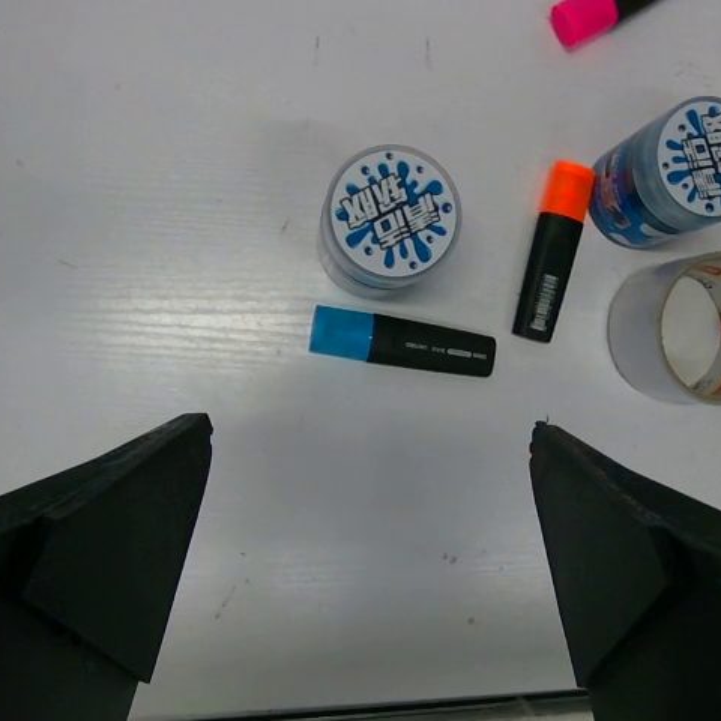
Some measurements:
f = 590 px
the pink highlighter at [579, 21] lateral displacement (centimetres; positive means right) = +11.4
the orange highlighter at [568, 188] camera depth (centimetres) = 33.9
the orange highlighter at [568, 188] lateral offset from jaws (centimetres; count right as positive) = +10.7
